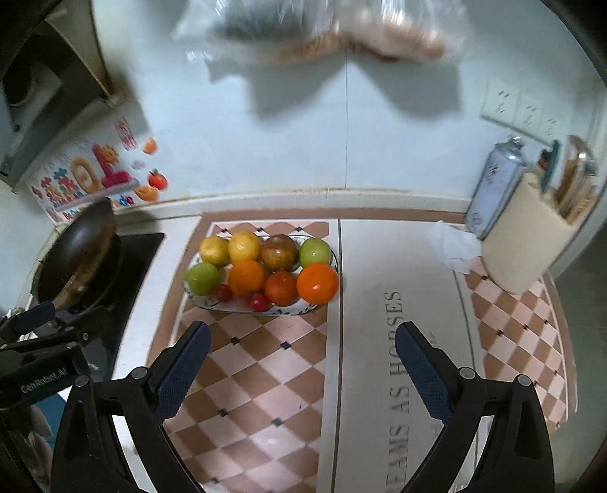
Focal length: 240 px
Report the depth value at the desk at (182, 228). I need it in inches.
20.5in
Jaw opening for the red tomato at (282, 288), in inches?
1.9in
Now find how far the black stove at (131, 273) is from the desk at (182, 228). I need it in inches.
6.8in
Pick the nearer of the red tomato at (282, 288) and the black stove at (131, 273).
The red tomato
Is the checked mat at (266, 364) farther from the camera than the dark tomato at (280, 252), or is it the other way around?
The dark tomato
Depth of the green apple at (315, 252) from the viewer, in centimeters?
36.1cm
